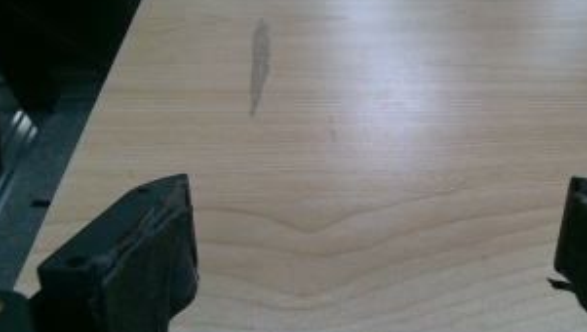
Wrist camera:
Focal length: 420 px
Prompt: Distance of the point at (145,166) relative to the point at (320,32) (mm)?
Response: About 132 millimetres.

Prompt: Tell me the distance from the camera to the point at (145,166). I need it in mm.
Response: Maybe 172 millimetres.

Prompt: Tell me how far it is between the point at (242,233) and the point at (389,284). I need it in mm.
Response: roughly 52 millimetres

Prompt: How far is the point at (104,254) from me, looking through this camera (mm)?
Response: Estimated at 66 millimetres.

Prompt: The point at (389,284) is how far from the camera (mm)?
Response: Looks like 131 millimetres.

